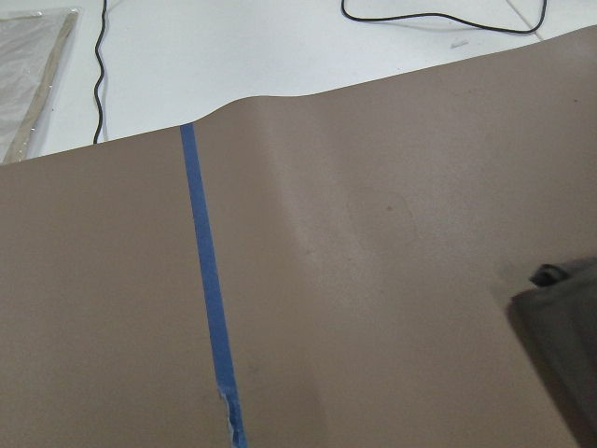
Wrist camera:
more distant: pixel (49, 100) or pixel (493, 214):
pixel (49, 100)
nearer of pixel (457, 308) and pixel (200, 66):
pixel (457, 308)
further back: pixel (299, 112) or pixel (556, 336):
pixel (299, 112)
